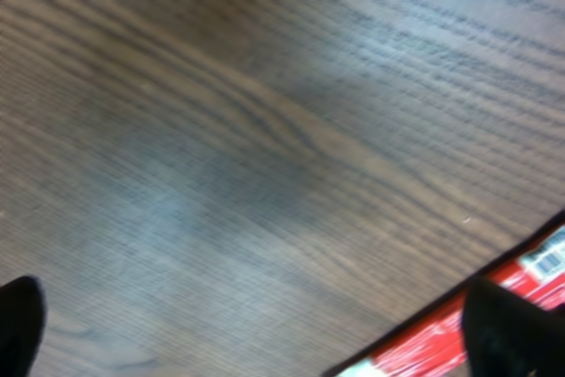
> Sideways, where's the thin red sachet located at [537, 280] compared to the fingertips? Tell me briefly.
Approximately 12.8 cm to the right.
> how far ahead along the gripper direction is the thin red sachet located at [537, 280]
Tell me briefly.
About 6.0 cm along the axis.
